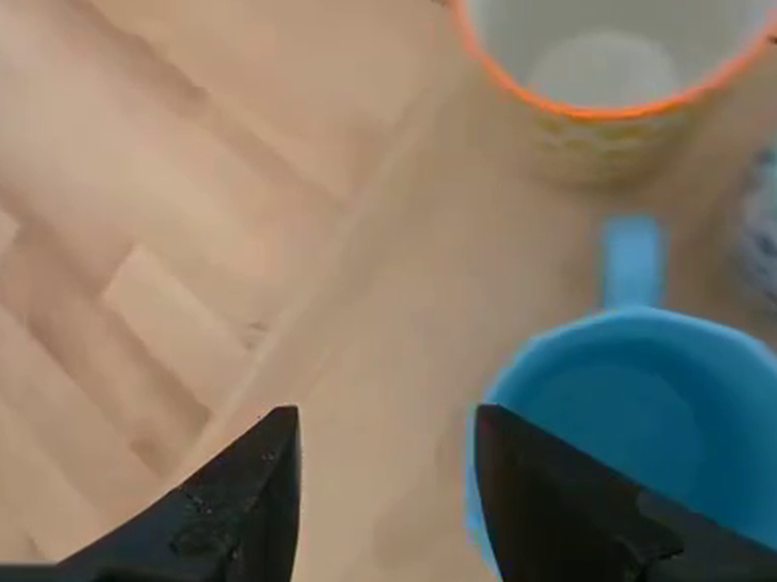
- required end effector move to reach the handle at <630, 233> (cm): right by 7, up by 2, forward by 8
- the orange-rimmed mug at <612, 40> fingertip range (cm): 23
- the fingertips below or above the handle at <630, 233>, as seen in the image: below
